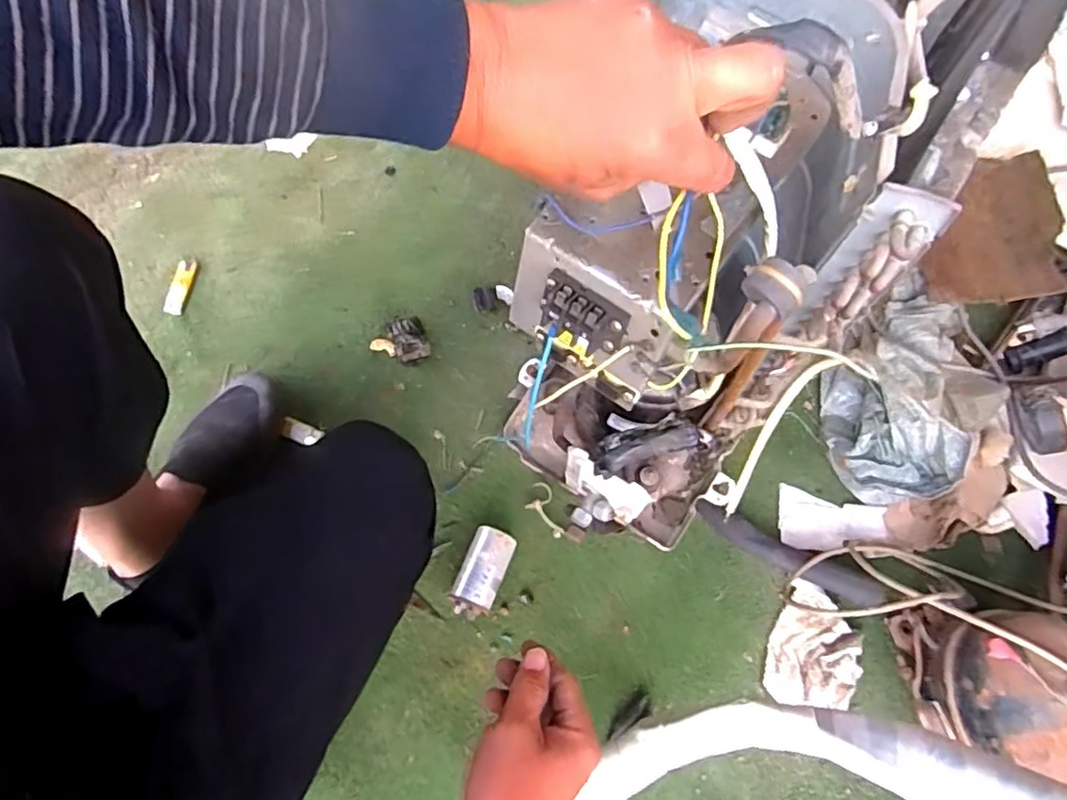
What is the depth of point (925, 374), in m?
0.77
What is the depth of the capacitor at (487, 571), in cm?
74.8
